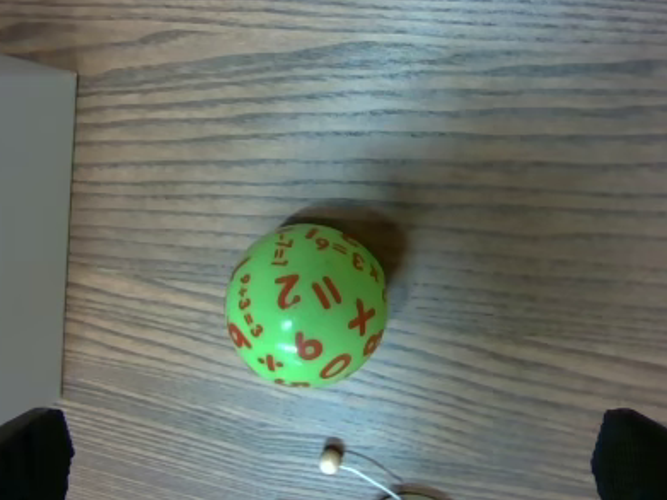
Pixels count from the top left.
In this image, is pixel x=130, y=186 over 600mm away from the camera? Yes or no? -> no
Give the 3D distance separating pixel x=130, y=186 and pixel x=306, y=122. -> 9.4cm
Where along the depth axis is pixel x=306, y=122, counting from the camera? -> 23.8cm
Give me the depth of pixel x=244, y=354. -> 21.1cm
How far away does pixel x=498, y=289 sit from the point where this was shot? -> 24.3cm
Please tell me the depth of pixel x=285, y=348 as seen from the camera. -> 19.7cm
